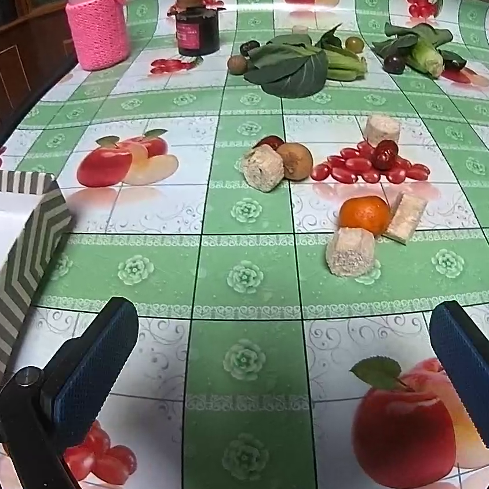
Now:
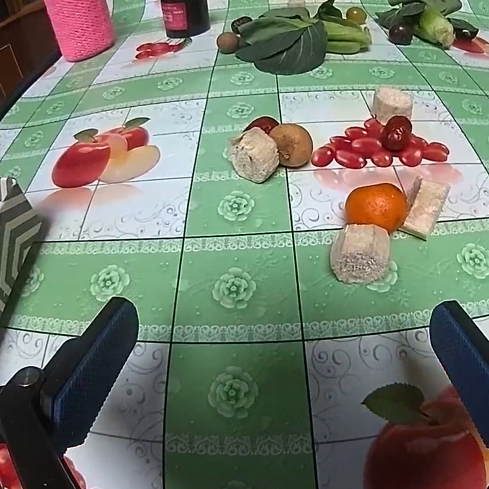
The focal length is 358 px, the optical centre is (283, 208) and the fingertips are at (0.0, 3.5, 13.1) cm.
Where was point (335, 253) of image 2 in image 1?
[329, 250]
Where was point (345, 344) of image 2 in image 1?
[336, 324]
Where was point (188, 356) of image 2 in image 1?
[206, 331]
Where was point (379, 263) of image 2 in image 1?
[365, 259]
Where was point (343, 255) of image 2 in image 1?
[336, 252]
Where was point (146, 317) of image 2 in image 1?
[169, 299]
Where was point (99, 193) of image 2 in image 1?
[124, 194]
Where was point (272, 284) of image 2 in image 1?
[276, 274]
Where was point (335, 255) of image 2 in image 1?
[330, 252]
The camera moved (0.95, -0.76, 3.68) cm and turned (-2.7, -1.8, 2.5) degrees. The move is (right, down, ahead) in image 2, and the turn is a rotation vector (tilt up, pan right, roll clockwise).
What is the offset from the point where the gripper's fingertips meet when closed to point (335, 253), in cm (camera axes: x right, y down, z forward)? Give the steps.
Same point in image 1: (329, 250)
Lens distortion: small
Corrected for the turn = (329, 250) rotated by (2.7, 1.8, -2.5) degrees = (342, 231)
Shift in y = 231 - 253 = -22 px
Pixels from centre = 231 - 208 = 23 px
Depth = (focal length × move down - pixels from centre × move ahead) / shift = (358 × (-0.76) - 23 × 3.68) / (-22) = (-272.08 - 84.64) / (-22) = -356.72 / (-22) = 16.2 cm
Right of the camera = (x - centre x) × depth / focal length = (335 - 283) × 16.2 / 358 = 2.4 cm
Down from the camera = (y - centre y) × depth / focal length = (253 - 208) × 16.2 / 358 = 2.0 cm
From the fingertips = (right, down, depth) - fingertips = (2.4, 2.0, 16.2) - (0.0, 3.5, 13.1) = (2.4, -1.5, 3.1) cm
Between the fingers? no
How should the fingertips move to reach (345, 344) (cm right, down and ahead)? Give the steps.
Same point in image 1: (336, 324)
Lens distortion: too large to triangulate
Depth by eye ≈ 14.4 cm
Right of the camera ≈ 2.7 cm
Down from the camera ≈ 5.8 cm
From the fingertips = (right, down, depth) - fingertips = (2.7, 5.8, 14.4) - (0.0, 3.5, 13.1) = (2.7, 2.3, 1.3) cm
Between the fingers? no
